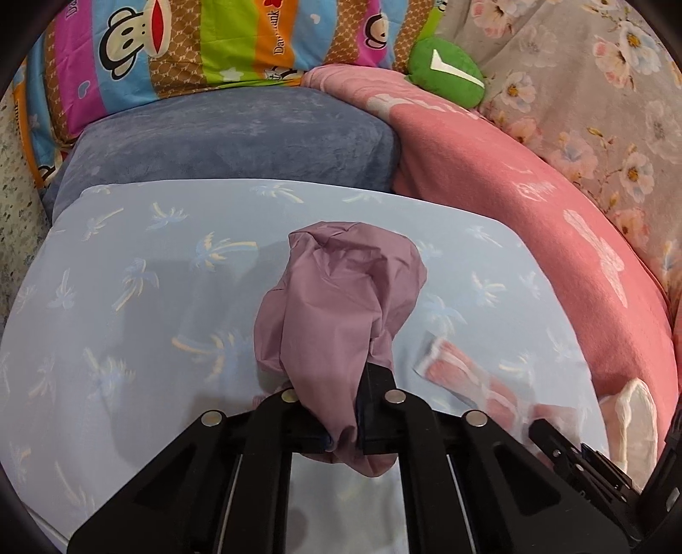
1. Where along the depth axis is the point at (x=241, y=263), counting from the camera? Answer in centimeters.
19.3 cm
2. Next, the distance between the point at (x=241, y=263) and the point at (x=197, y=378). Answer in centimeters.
9.4 cm
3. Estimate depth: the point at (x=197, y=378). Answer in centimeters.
13.3 cm
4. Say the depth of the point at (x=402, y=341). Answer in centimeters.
18.2 cm
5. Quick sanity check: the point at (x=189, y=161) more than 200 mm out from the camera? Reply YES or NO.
YES
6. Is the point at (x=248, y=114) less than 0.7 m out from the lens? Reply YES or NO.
YES
